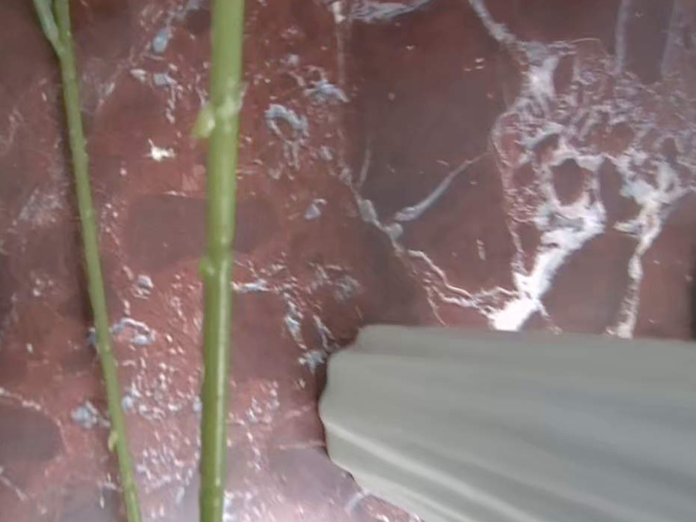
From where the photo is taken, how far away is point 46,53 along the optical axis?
13.0cm

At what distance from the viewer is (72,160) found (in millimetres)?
133

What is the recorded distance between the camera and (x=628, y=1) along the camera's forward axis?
0.310 m

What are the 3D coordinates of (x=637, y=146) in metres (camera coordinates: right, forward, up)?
(0.141, 0.312, 0.053)

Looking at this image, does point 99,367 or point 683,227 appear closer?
point 99,367

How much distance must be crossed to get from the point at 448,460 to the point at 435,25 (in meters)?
0.163

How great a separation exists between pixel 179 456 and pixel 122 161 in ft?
0.291

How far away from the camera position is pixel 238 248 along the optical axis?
0.166m

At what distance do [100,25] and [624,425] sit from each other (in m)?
0.159

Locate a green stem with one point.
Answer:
(217, 229)

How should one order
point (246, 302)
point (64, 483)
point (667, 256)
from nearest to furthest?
1. point (64, 483)
2. point (246, 302)
3. point (667, 256)

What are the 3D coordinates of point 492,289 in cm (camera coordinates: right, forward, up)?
(5.8, 24.2, -1.3)

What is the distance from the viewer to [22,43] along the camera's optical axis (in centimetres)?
12.6

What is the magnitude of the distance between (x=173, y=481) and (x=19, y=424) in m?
0.051

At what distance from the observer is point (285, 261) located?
177mm

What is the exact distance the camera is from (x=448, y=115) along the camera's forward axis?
22.9 cm

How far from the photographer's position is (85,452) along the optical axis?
0.131 m

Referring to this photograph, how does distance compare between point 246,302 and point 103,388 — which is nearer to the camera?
point 103,388
